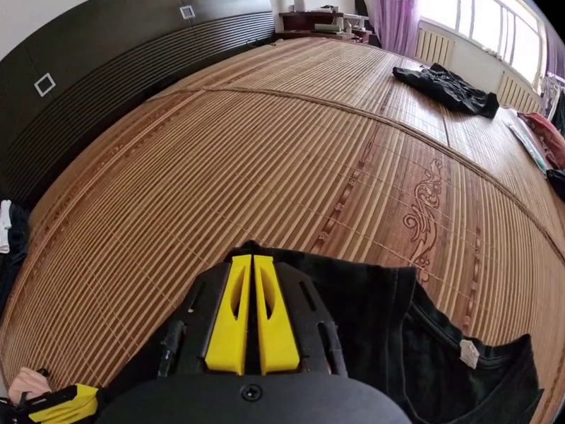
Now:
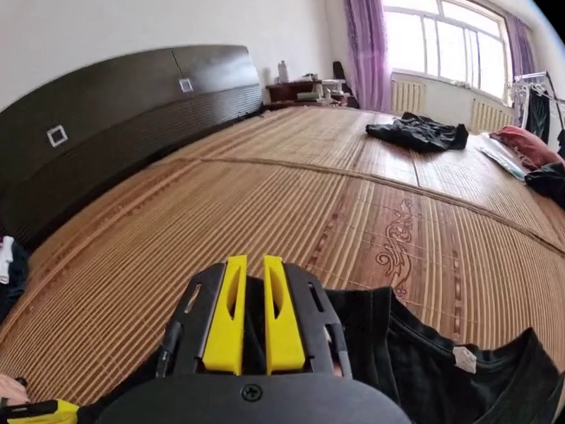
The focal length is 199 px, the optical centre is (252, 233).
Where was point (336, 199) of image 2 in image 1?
[362, 145]
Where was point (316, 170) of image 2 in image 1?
[340, 108]
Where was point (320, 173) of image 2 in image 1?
[344, 112]
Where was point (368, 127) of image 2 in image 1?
[395, 70]
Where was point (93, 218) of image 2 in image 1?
[90, 163]
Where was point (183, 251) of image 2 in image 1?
[189, 196]
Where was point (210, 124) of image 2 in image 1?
[215, 52]
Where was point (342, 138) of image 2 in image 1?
[367, 77]
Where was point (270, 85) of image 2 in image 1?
[283, 13]
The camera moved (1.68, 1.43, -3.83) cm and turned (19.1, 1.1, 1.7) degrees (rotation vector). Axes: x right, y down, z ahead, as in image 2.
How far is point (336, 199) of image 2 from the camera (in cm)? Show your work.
In image 1: (362, 145)
Lens distortion: too large to triangulate
Depth ≈ 37.6 cm
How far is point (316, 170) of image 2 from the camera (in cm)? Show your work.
In image 1: (340, 108)
Lens distortion: too large to triangulate
Depth ≈ 47.7 cm
